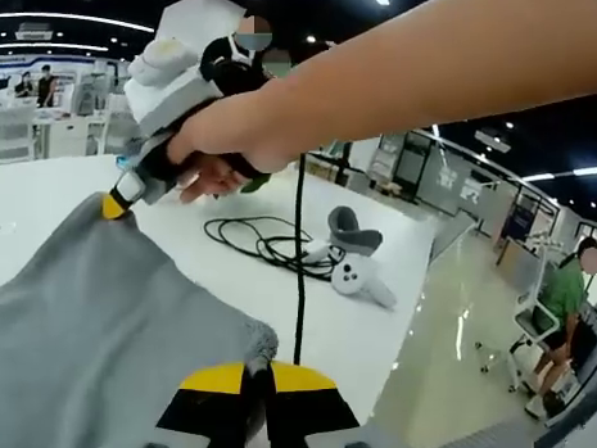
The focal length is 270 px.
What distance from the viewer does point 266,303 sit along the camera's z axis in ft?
1.302

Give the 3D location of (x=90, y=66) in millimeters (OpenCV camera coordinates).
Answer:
(-4449, -3675, 3962)

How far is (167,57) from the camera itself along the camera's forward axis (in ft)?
0.537

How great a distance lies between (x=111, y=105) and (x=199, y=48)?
1.279 metres

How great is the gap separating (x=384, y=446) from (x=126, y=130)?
2.960 metres

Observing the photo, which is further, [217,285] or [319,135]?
[217,285]

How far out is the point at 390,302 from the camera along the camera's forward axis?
1.592 ft

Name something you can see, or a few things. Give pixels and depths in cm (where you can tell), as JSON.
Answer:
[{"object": "grey towel", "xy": [59, 352]}, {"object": "controller", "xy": [356, 275], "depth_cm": 49.5}, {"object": "black cable", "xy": [259, 243]}]

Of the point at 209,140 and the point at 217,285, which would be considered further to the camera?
the point at 217,285

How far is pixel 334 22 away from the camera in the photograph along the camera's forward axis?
318.4 cm

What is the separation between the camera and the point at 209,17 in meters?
2.585

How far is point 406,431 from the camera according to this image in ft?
3.520

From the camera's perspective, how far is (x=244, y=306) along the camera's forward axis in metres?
0.373

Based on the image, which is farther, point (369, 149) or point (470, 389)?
point (369, 149)

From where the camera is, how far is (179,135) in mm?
193

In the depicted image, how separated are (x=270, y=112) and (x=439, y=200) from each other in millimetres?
6942

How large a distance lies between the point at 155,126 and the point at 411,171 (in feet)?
23.215

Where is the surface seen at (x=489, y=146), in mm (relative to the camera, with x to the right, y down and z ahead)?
(4702, -1914, 5236)
